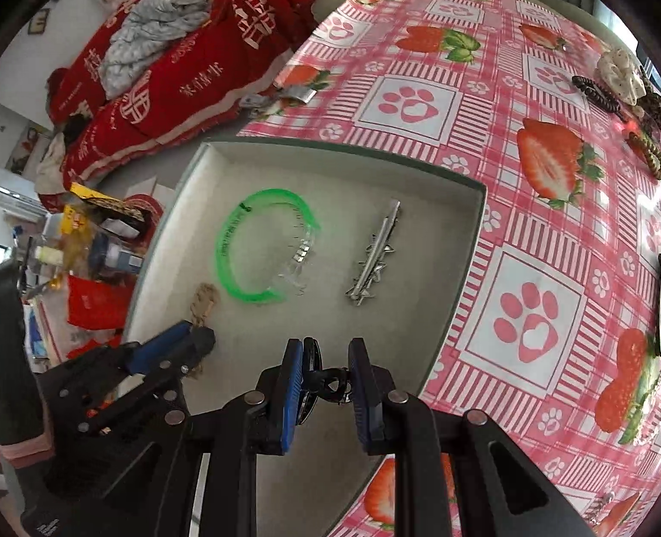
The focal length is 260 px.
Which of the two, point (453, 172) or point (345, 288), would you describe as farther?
point (345, 288)

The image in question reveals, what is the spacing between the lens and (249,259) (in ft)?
0.571

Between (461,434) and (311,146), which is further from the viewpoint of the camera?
(311,146)

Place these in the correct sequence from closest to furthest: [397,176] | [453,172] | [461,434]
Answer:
[461,434] → [453,172] → [397,176]

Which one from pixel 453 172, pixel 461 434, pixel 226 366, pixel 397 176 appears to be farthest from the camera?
pixel 226 366

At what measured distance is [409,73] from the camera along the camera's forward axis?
0.585 ft

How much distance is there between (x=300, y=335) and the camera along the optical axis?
152 millimetres

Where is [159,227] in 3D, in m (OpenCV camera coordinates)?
(-0.136, -0.035, 0.178)

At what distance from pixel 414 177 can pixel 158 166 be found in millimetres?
1498

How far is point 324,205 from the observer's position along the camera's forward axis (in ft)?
0.542

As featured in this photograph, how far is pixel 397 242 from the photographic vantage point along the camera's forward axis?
0.480ft

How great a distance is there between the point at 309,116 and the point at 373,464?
0.252 meters

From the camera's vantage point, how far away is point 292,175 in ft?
0.582

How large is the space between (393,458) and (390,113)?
0.782ft

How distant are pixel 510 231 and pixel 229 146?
207 mm

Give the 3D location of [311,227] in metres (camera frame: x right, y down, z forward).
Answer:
(-0.011, -0.024, 0.154)

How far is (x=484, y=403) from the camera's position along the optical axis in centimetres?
11.6

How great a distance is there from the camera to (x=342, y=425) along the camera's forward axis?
0.132 metres

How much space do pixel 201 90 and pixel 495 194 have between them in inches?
42.78

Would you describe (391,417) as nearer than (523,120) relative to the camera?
Yes

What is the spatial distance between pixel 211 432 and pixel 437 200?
0.150 metres

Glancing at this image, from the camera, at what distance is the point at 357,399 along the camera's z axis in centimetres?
8.3

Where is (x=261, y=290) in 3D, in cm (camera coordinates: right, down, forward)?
(-4.4, 1.4, 16.6)
